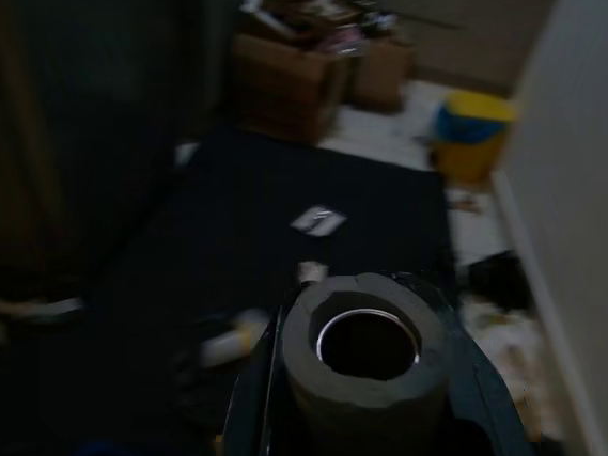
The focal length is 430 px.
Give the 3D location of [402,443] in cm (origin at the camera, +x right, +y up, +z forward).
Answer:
(1.4, -3.2, 6.4)

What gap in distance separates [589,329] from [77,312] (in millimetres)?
1043

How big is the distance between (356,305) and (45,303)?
1006 mm

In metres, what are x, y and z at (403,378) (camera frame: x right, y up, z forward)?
(0.015, -0.022, 0.064)

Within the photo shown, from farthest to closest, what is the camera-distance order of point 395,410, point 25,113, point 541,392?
point 541,392 → point 25,113 → point 395,410

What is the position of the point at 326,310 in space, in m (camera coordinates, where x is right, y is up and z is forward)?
(0.004, -0.014, 0.074)

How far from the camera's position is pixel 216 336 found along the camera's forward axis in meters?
0.927

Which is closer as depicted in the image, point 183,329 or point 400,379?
point 400,379

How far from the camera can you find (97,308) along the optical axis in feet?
3.110

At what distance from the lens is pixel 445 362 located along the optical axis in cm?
6.6

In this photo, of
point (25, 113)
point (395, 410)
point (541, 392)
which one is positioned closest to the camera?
point (395, 410)

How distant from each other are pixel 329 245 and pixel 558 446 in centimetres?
67.4

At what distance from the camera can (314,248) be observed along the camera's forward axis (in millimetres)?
1181

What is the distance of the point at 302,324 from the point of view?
7.1 centimetres

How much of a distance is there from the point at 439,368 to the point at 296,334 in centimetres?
2.2

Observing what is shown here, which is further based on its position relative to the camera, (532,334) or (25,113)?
(532,334)

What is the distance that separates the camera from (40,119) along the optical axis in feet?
2.477

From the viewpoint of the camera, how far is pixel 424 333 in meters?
0.069

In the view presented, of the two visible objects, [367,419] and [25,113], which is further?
[25,113]

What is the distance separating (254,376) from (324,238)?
1149mm

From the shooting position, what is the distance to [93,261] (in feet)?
3.251

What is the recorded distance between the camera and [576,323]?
0.903m

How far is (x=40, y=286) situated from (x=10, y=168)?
0.886 feet
